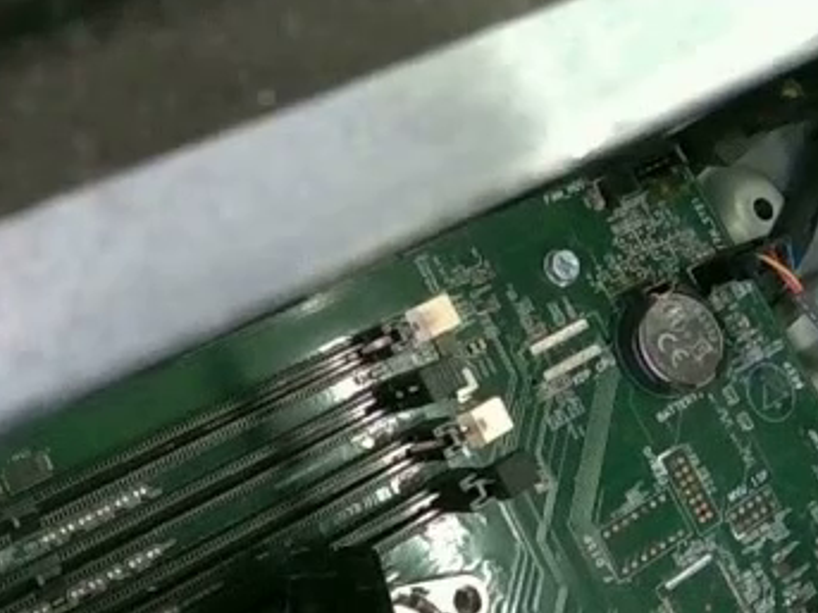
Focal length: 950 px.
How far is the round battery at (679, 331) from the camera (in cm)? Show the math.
Physical size: about 2.0 cm
Edge pixels: (679, 292), (679, 389)
Apparent size = 389 - 292 = 97 px
Depth = focal length * physical size / apparent size = 950 * 2.0 / 97 = 19.6 cm
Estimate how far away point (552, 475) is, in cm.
18.6
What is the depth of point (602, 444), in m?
0.19
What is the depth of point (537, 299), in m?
0.20
